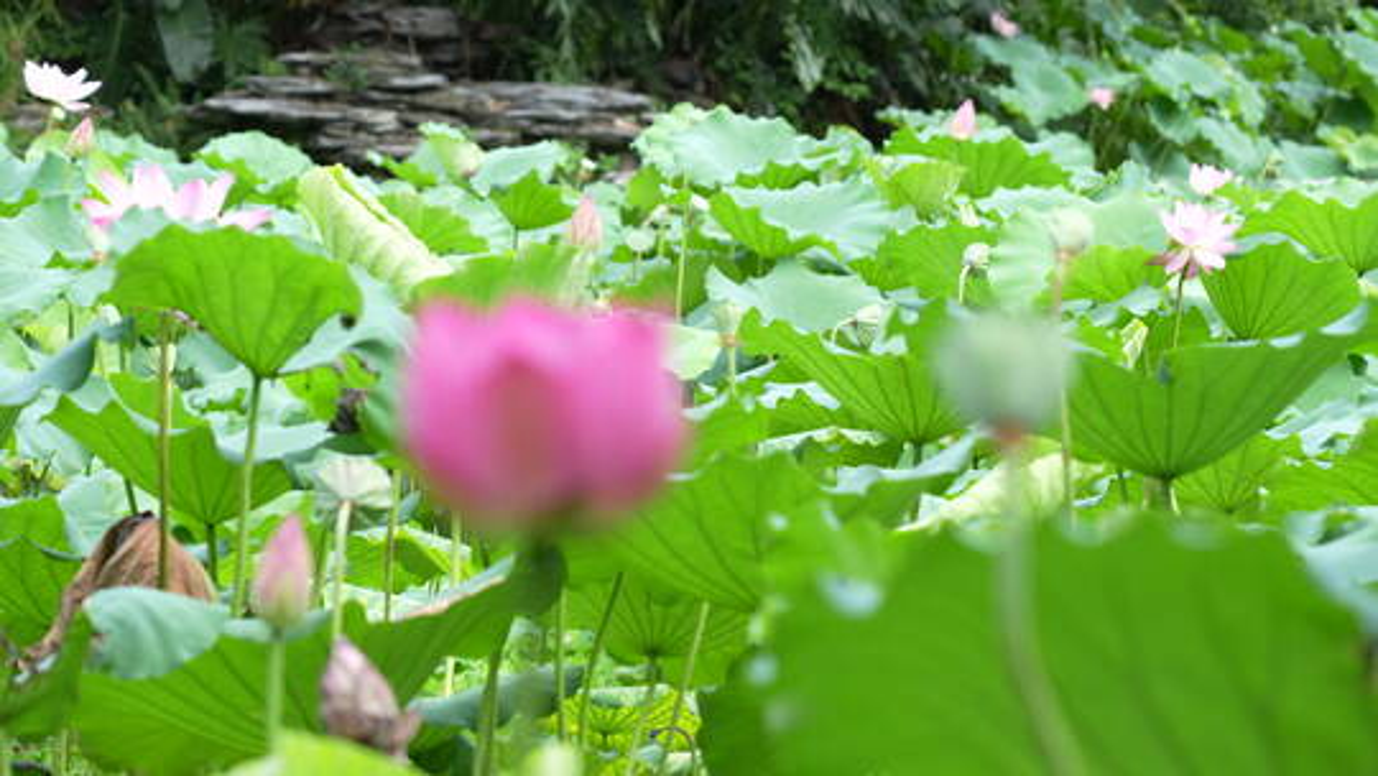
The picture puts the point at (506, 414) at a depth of 2.2 m.
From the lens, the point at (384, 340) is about 3.5 m away.
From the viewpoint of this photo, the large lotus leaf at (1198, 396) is 3.6 m away.
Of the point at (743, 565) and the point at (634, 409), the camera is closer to the point at (634, 409).
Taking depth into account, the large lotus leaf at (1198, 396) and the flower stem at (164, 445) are 1.3 m apart.
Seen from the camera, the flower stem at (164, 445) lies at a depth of 3.6 m.
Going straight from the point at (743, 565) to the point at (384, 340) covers 0.6 m.
